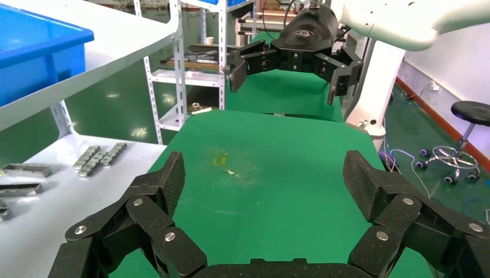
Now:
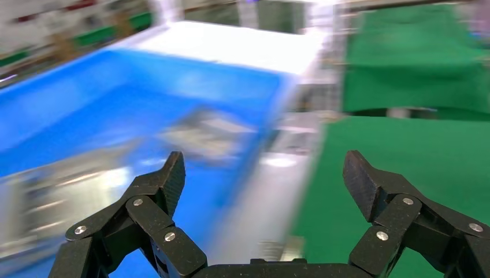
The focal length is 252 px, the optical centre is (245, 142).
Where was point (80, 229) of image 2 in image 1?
on the gripper
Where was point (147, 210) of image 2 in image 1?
on the gripper
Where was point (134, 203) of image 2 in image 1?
on the gripper
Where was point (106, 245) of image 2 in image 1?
on the gripper
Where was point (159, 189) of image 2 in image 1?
on the gripper
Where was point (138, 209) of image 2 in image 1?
on the gripper
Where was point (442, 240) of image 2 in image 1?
on the gripper
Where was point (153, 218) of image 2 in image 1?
on the gripper
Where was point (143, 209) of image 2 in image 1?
on the gripper
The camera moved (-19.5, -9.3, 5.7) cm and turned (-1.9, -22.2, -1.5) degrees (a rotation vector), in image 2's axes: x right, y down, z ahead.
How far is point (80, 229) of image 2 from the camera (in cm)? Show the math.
Same point in image 1: it moves with the camera, so can't triangulate
Depth by eye: about 9.4 cm
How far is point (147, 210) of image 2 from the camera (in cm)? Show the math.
Same point in image 1: it moves with the camera, so can't triangulate
Depth by eye: about 10.1 cm
